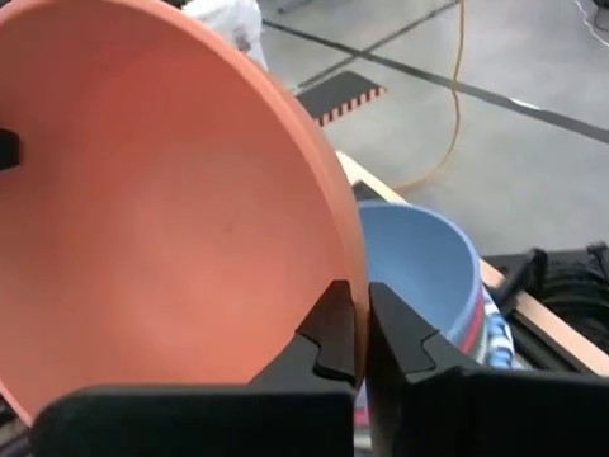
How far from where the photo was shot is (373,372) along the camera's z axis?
0.254 ft

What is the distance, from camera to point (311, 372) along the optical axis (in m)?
0.06

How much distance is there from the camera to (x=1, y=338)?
145 millimetres

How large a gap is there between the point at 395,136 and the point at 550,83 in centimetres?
78.8

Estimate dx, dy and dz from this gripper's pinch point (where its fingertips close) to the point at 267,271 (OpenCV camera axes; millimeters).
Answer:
(-24, -4, 35)

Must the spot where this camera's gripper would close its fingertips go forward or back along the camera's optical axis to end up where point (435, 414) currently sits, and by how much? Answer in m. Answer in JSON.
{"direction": "back", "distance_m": 0.059}

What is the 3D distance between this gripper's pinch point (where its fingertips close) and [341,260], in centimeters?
1.3

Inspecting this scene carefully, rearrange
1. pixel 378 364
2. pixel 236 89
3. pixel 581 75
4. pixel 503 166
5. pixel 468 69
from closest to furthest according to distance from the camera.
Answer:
pixel 378 364, pixel 236 89, pixel 503 166, pixel 581 75, pixel 468 69

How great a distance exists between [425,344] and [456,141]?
1.90 m

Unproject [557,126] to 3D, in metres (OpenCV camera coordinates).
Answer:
(1.065, -0.430, 1.707)

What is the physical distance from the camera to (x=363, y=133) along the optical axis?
2032 millimetres

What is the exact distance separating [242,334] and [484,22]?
9.906 ft

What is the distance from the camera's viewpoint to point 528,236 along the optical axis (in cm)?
135.4

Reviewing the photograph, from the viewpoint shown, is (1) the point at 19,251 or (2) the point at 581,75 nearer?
(1) the point at 19,251

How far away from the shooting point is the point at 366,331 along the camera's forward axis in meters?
0.09

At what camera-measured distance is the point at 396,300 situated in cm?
9.0

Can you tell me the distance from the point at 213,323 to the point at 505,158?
5.744 ft

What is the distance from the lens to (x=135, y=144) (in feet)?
0.50

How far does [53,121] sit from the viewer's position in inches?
5.74

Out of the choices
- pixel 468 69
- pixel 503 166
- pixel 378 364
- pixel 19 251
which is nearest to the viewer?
pixel 378 364

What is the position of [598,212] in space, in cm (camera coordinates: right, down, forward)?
(98.0, -5.3, 134.8)

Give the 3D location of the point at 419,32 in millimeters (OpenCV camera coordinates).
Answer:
(757, -1293, 2690)

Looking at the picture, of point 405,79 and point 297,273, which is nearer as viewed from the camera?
point 297,273

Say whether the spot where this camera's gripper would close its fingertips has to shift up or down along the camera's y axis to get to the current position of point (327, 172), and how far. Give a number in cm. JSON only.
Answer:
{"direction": "up", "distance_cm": 3.1}

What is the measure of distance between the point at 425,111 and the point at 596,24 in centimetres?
112.2

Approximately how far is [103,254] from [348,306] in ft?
0.39

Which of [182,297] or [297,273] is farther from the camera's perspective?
[182,297]
